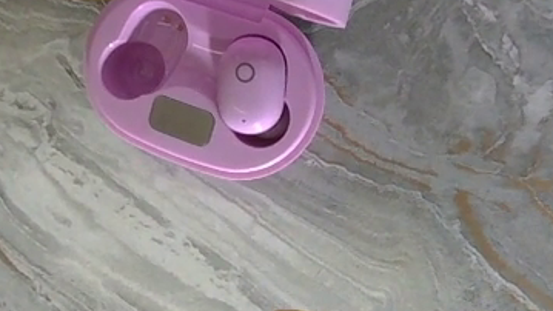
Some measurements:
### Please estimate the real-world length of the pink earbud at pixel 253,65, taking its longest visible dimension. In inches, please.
Roughly 0.8 in.

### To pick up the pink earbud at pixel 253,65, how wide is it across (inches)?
It's about 0.6 in across.

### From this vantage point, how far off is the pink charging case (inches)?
Approximately 5.6 in.

